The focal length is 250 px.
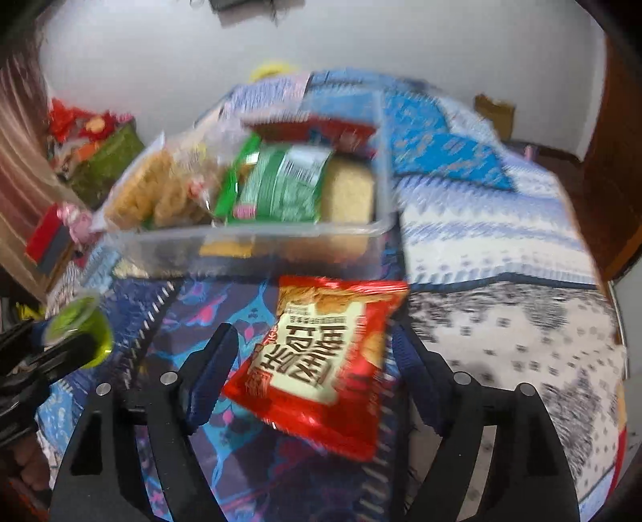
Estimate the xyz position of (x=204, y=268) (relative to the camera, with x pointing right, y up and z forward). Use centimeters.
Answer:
(-9.0, -0.2, 19.0)

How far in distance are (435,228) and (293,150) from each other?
0.389ft

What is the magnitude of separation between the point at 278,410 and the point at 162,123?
173.2 cm

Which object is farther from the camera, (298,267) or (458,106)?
(458,106)

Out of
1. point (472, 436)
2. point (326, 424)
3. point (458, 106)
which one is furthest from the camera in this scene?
point (458, 106)

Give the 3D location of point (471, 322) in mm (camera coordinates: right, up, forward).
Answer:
(96, -34, 127)

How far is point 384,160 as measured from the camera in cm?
12.1

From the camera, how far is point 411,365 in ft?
0.283

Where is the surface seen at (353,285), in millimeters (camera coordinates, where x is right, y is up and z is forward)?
(23, -11, 143)

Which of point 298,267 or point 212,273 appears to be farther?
point 212,273

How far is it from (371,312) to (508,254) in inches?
4.64

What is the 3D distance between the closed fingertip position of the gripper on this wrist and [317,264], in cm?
4.5

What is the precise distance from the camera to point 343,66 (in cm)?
91.5

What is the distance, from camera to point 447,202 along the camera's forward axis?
0.184 metres

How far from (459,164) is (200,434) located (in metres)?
0.319

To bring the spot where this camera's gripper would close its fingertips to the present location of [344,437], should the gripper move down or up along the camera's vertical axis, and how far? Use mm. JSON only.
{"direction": "down", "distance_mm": 36}

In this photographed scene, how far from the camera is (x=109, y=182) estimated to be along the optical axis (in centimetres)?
86.5

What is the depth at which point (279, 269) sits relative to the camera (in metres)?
0.167

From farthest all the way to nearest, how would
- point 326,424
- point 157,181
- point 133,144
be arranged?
point 133,144, point 157,181, point 326,424

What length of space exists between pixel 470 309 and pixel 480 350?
0.092 feet

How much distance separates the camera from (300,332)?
0.420ft

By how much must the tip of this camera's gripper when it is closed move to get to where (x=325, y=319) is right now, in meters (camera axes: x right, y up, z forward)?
(0.005, 0.009, 0.000)

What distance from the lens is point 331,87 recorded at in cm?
34.3

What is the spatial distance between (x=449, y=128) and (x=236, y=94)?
40.0cm

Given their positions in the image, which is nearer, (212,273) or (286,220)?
(286,220)

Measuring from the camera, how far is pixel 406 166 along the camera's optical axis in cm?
21.1

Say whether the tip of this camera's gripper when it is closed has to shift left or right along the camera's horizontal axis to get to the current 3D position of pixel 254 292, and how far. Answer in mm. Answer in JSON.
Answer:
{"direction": "left", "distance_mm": 45}
